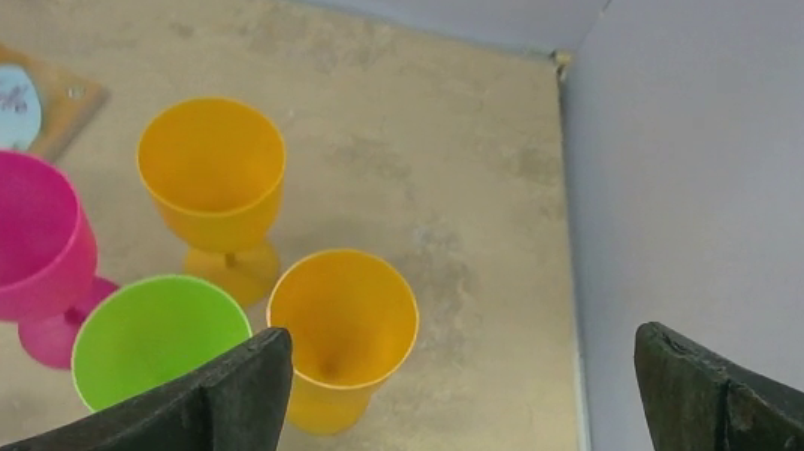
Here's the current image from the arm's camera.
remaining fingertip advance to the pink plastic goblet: 16.2 cm.
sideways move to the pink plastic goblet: 26.7 cm to the left.
